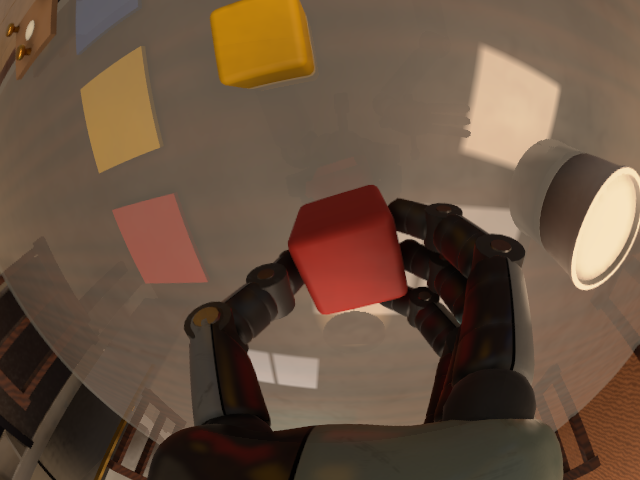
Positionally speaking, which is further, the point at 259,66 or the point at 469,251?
the point at 259,66

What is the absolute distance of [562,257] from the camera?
0.139m

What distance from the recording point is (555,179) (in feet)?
0.465

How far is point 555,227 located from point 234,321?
225mm

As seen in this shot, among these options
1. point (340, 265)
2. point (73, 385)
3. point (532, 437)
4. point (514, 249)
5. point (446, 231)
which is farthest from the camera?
point (73, 385)

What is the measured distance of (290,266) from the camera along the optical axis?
12.1 centimetres

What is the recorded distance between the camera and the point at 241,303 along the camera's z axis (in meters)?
0.098

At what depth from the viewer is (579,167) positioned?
0.121m

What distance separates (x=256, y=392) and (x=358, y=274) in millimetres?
67

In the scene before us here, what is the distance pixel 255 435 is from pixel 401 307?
103mm

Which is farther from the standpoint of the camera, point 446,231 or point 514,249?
point 446,231

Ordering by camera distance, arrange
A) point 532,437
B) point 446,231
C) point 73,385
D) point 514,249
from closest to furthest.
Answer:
point 532,437
point 514,249
point 446,231
point 73,385

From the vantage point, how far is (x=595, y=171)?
105 millimetres

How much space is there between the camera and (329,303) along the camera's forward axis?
0.124 metres

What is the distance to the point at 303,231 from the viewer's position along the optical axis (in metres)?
0.112

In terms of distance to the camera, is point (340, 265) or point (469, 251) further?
point (340, 265)

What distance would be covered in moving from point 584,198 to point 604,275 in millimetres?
98

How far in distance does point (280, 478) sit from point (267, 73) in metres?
0.144

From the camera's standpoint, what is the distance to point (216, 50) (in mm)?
100

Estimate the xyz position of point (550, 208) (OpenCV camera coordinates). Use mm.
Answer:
(183, -25, 146)

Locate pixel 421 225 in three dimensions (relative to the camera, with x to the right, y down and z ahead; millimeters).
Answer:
(42, -6, 101)

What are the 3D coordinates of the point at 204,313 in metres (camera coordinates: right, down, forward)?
(-0.045, 0.029, 0.092)

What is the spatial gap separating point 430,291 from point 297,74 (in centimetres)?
13.9
